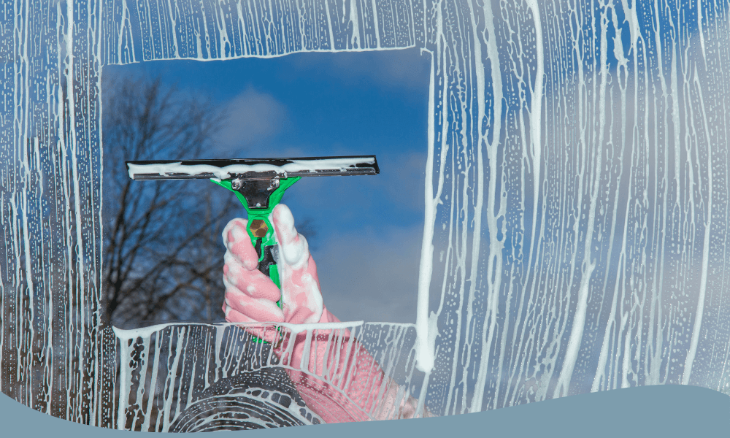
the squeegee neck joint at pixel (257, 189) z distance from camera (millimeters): 1060
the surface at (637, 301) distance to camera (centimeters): 109
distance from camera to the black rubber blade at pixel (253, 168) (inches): 42
